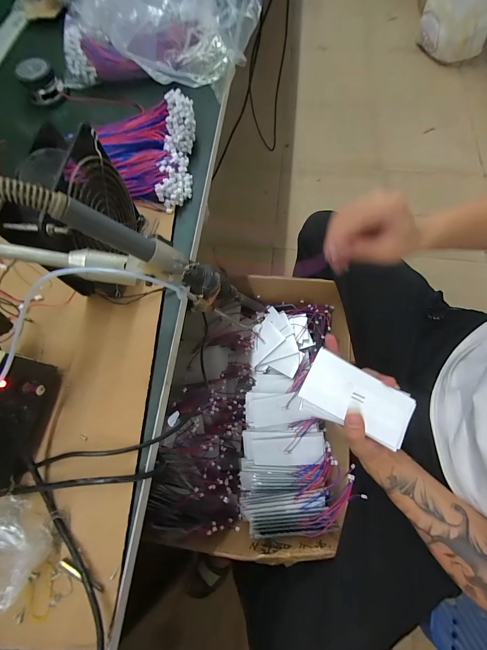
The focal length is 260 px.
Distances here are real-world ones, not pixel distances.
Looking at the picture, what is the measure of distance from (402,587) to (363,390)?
0.36 meters

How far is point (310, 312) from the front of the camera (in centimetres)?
64.7

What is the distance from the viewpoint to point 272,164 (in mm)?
1371

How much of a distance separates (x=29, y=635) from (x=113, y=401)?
18.0cm

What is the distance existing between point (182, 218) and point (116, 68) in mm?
281

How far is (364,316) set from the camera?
1.658ft

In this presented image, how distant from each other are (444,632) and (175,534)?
752 mm

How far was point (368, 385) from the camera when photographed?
32.2cm

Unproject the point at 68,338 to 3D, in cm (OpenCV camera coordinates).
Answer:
(-18.8, 1.5, 28.8)

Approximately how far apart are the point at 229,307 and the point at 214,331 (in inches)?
3.28

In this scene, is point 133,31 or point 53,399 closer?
point 53,399

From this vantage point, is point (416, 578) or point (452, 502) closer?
point (452, 502)

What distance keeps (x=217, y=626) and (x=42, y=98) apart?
56.58 inches

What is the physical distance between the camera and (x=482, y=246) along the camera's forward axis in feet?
1.17

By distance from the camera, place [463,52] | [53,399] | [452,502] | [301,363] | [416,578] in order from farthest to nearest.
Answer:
[463,52] → [301,363] → [416,578] → [452,502] → [53,399]

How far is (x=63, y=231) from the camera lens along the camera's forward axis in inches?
7.90

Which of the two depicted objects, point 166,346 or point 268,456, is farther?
point 268,456

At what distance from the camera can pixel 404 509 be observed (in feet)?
1.12

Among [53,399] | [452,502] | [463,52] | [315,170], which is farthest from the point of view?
[463,52]

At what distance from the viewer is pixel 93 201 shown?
243mm

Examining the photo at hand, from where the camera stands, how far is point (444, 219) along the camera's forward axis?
1.062 feet

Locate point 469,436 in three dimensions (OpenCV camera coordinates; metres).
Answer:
(0.298, 0.148, 0.337)

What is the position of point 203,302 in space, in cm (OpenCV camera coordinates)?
(-3.0, -1.6, 20.1)
